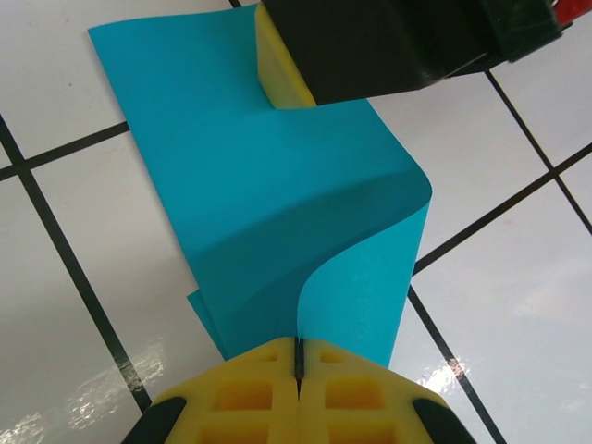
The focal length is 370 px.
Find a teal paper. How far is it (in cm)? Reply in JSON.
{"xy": [297, 208], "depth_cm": 13.9}
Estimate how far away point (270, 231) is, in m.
0.134
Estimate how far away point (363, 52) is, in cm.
9.7
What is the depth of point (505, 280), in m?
0.155
